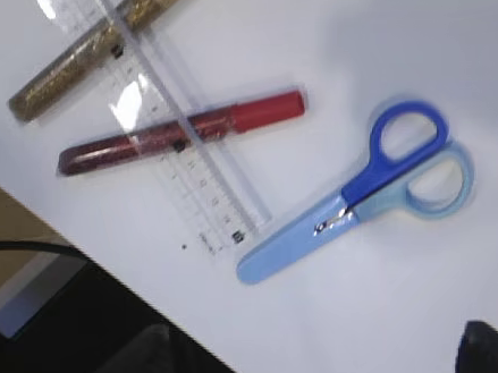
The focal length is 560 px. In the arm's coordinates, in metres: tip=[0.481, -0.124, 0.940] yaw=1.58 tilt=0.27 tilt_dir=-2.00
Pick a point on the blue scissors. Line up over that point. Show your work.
Blue scissors: pixel (378, 189)
Where the gripper would land: (380, 185)
Gap right in the image ~ -0.001 m
Gap up in the image ~ -0.002 m
Image right, in the arm's axes = (cos(yaw), sin(yaw)) = (cos(1.58), sin(1.58)) = (-0.009, 1.000)
Image up, in the arm's axes = (-sin(yaw), cos(yaw)) = (-1.000, -0.009)
Move = gap right * image right + gap up * image up = -0.001 * (-0.009, 1.000) + (-0.002) * (-1.000, -0.009) = (0.002, -0.001) m
Goal = tip + move = (0.481, -0.124) + (0.002, -0.001) = (0.483, -0.125) m
Distance to move = sqrt(0.002**2 + (-0.001)**2) = 0.002 m
Lined up before moving (within 0.02 m)? 0.002 < 0.02, so yes
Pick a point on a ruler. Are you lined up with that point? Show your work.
Ruler: pixel (219, 204)
Where the gripper would land: (380, 185)
Gap right in the image ~ -0.080 m
Gap up in the image ~ -0.015 m
Image right, in the arm's axes = (cos(yaw), sin(yaw)) = (cos(1.58), sin(1.58)) = (-0.009, 1.000)
Image up, in the arm's axes = (-sin(yaw), cos(yaw)) = (-1.000, -0.009)
Move = gap right * image right + gap up * image up = -0.080 * (-0.009, 1.000) + (-0.015) * (-1.000, -0.009) = (0.016, -0.080) m
Goal = tip + move = (0.481, -0.124) + (0.016, -0.080) = (0.497, -0.204) m
Distance to move = sqrt(0.016**2 + (-0.080)**2) = 0.082 m
Lined up (within 0.02 m)? 0.082 >= 0.02, so no
